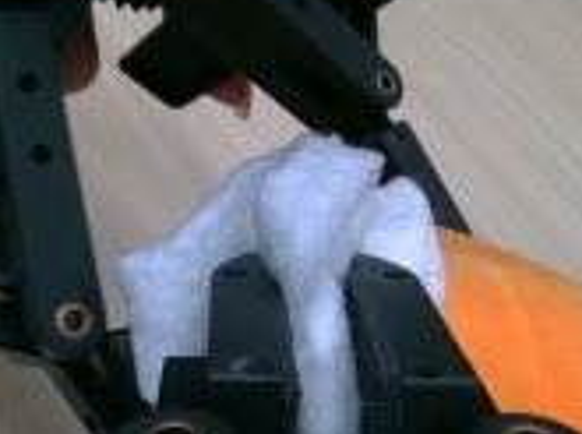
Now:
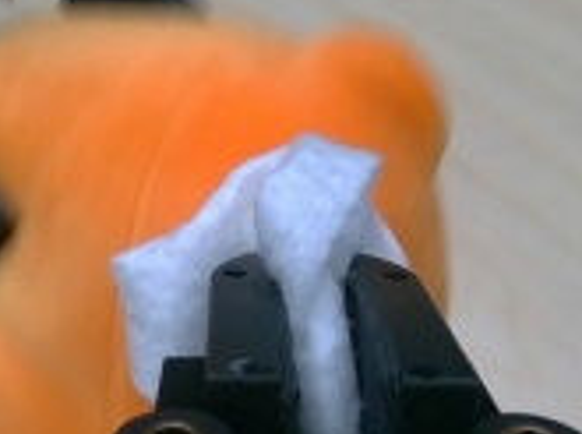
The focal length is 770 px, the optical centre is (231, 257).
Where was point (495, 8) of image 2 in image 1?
[565, 135]
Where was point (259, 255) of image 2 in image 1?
moved
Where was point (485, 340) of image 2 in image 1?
out of view
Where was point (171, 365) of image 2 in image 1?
on the gripper
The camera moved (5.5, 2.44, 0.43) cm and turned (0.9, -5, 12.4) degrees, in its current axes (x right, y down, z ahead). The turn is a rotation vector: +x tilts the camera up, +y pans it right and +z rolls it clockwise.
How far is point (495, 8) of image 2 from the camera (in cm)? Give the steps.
Same point in image 1: (565, 135)
Lens distortion: small
Without the rotation = (565, 135) rotated by (-0.9, 5, -12.4) degrees = (612, 64)
Shift in x = 612 - 495 = 117 px
Pixels from centre = 612 - 231 = 381 px
Depth = (focal length × move right - pixels from centre × move ahead) / shift = (770 × 5.5 - 381 × 0.43) / 117 = (4235 - 163.83) / 117 = 4071.17 / 117 = 34.8 cm
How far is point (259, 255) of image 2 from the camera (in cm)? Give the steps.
Same point in image 1: it moved, so can't triangulate
Depth ≈ 10.2 cm
